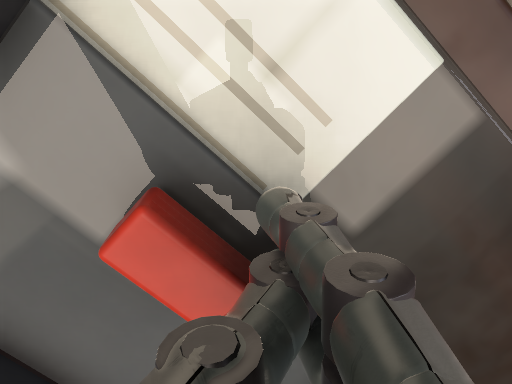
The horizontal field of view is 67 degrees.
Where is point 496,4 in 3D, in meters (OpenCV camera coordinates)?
(0.084, -0.065, 0.135)

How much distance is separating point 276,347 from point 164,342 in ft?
0.073

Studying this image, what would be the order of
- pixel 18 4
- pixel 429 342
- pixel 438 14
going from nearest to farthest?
pixel 429 342, pixel 18 4, pixel 438 14

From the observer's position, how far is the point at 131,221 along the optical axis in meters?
0.116

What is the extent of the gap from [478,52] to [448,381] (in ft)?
0.420

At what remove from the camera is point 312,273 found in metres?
0.085

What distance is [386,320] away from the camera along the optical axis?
0.203ft

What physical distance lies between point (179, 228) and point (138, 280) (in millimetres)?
21

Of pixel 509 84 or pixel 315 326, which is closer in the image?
pixel 315 326

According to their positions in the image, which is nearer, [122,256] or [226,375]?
[226,375]

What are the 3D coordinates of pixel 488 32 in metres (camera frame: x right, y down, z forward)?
(0.083, -0.057, 0.138)

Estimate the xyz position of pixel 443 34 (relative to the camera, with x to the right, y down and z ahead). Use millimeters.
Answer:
(67, -56, 138)

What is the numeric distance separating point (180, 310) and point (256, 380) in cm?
6.4

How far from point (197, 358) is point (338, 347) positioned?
0.025 metres

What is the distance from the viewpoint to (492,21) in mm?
137

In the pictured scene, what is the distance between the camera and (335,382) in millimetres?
80

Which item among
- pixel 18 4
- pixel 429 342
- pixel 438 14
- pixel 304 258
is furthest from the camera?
pixel 438 14

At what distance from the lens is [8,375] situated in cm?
15.6

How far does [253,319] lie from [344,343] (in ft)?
0.072

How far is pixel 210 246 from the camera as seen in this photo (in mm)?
128

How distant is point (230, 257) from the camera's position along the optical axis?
0.134 meters

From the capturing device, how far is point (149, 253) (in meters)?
0.120
